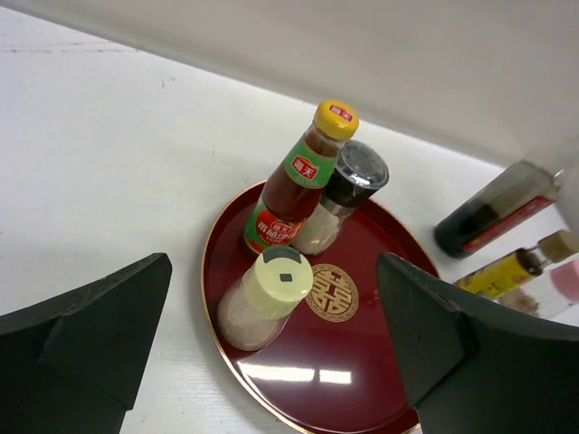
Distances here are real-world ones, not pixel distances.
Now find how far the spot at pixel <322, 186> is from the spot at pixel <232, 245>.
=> 13.5 centimeters
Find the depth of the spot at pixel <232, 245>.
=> 38.4 centimeters
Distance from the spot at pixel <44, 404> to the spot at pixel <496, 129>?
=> 81.8 centimeters
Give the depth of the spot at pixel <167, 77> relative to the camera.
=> 50.7 centimeters
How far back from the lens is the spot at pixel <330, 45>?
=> 55.6 centimeters
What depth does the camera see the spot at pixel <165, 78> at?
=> 50.4 centimeters
